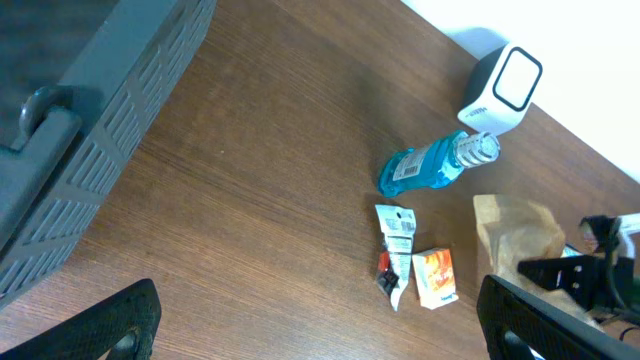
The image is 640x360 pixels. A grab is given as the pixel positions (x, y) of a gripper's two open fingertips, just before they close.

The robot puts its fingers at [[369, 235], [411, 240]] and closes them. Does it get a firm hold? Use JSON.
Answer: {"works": true}

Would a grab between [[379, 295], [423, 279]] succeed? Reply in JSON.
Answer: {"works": false, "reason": "slips"}

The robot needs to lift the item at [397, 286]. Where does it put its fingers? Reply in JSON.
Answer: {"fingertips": [[371, 247], [415, 237]]}

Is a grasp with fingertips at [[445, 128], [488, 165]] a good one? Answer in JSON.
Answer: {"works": true}

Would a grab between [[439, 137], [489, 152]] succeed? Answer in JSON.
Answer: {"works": true}

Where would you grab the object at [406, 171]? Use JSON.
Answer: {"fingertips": [[440, 134], [487, 172]]}

